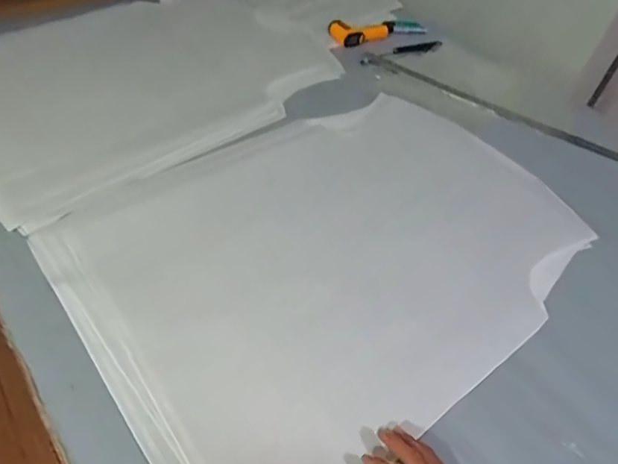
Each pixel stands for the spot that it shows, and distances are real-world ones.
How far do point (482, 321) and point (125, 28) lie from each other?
3.410 feet

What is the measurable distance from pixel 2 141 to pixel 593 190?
1213mm

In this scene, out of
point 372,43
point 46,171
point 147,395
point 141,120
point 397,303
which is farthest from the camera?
point 372,43

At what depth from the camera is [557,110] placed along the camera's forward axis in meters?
1.06

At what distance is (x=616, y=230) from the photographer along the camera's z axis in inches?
38.80

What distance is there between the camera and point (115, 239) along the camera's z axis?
2.323 ft

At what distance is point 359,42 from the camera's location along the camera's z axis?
3.874ft

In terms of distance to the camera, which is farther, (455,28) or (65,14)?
(455,28)

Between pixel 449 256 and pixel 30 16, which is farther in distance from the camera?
pixel 30 16

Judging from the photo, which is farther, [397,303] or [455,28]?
[455,28]

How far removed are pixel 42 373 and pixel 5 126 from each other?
0.56 m

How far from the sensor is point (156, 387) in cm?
57.7

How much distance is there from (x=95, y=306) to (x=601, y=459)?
69.4 cm

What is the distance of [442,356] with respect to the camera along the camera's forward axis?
63.6cm

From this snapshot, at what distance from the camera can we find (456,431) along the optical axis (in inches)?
22.50

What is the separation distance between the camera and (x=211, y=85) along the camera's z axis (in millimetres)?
1035

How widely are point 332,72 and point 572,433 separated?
88.2cm

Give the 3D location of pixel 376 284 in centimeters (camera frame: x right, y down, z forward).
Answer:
(10.2, 7.9, 68.6)

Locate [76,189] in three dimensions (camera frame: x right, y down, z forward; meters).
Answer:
(-0.402, -0.073, 0.791)

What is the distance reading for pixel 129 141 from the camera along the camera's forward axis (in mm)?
912

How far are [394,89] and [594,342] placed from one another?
2.212ft

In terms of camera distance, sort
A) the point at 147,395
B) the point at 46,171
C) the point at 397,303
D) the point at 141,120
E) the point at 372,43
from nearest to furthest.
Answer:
the point at 147,395 → the point at 397,303 → the point at 46,171 → the point at 141,120 → the point at 372,43

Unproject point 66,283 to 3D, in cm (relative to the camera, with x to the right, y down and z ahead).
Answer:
(-35.3, 7.5, 66.6)
